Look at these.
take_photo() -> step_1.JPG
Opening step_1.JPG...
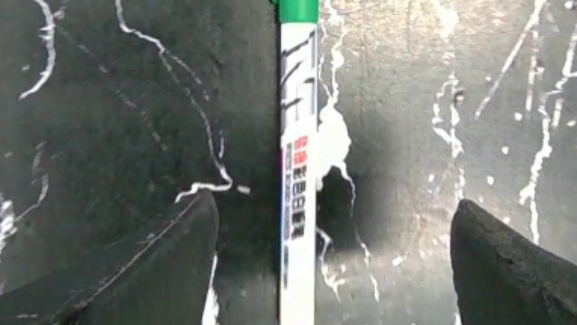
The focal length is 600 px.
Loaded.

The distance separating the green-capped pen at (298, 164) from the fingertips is two centimetres.
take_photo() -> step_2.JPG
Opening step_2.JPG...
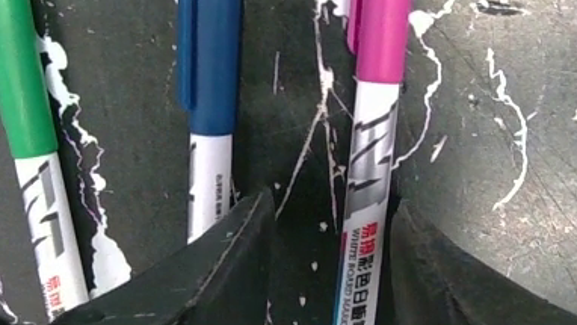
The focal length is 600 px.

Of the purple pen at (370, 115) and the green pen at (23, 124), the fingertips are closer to the purple pen.
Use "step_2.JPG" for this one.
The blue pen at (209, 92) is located four centimetres from the end effector's fingertips.
